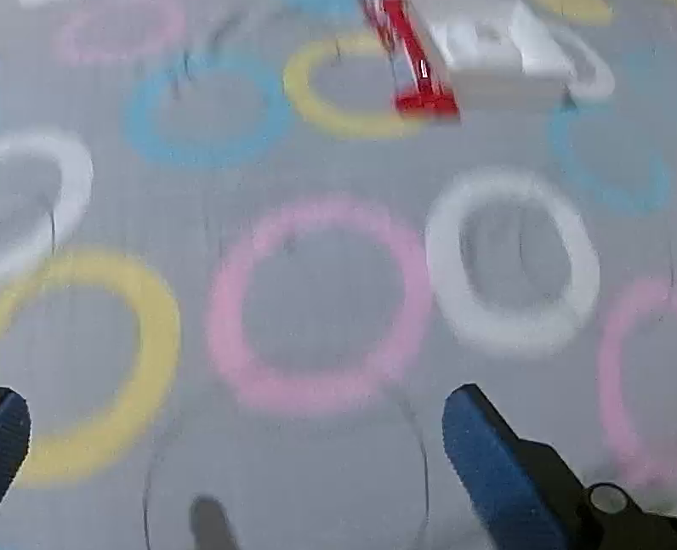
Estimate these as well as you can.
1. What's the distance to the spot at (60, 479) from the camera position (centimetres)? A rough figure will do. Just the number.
17
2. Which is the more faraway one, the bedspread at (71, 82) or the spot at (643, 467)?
bedspread at (71, 82)
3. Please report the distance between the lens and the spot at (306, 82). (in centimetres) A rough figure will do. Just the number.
31
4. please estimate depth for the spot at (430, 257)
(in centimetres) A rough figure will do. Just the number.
24
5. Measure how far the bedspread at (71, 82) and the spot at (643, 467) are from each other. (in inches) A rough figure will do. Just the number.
16
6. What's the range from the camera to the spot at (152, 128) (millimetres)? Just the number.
274
